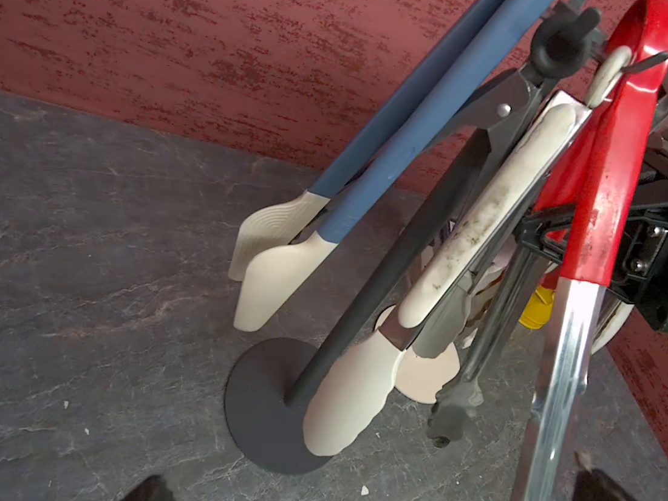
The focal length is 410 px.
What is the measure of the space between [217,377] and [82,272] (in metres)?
0.17

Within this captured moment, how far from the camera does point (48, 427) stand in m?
0.36

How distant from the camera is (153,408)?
39.8 centimetres

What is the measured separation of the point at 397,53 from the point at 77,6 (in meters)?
0.39

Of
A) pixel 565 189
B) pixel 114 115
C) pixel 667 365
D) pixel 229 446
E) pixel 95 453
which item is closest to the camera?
pixel 565 189

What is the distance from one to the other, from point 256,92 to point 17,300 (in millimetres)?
371

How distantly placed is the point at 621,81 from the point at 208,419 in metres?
0.41

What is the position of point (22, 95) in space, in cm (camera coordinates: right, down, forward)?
(-39.8, -18.7, 57.7)

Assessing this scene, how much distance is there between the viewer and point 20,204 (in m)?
0.47

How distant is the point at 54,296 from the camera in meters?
0.42

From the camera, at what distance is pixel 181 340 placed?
1.461 ft

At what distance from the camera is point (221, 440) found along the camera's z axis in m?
0.40

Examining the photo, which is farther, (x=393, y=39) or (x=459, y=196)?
(x=393, y=39)

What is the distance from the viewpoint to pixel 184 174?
1.913 ft

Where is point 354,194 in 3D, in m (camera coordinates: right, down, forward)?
(0.012, -0.028, 0.218)

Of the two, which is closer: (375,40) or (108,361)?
(108,361)

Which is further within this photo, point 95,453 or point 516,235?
point 95,453

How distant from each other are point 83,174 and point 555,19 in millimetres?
525

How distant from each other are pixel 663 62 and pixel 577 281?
9.3 cm

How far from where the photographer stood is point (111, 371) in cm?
40.4

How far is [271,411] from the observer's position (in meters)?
0.43

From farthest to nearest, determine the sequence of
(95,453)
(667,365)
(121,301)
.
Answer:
1. (667,365)
2. (121,301)
3. (95,453)

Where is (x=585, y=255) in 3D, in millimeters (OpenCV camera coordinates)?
(113, 2, 173)
